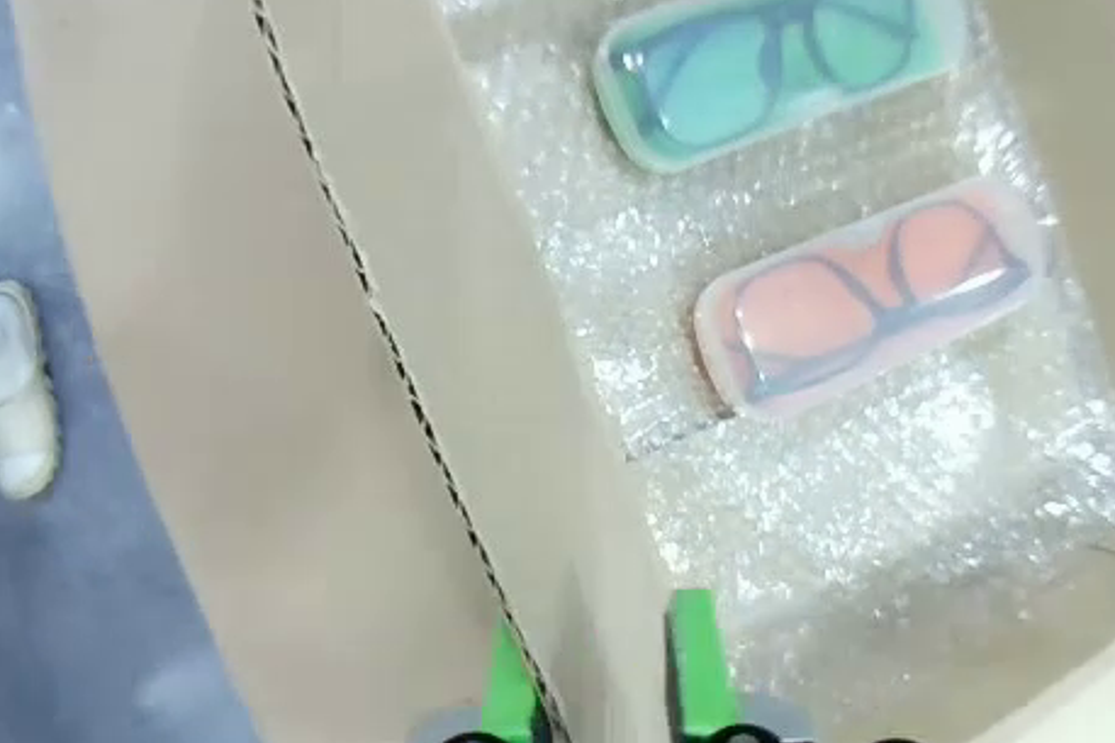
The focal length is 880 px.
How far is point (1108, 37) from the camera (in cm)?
30.5
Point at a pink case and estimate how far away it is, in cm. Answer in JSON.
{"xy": [875, 298], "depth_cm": 35.9}
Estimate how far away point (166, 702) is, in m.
1.15
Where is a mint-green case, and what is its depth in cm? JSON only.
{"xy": [780, 52], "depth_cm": 32.6}
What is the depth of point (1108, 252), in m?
0.35
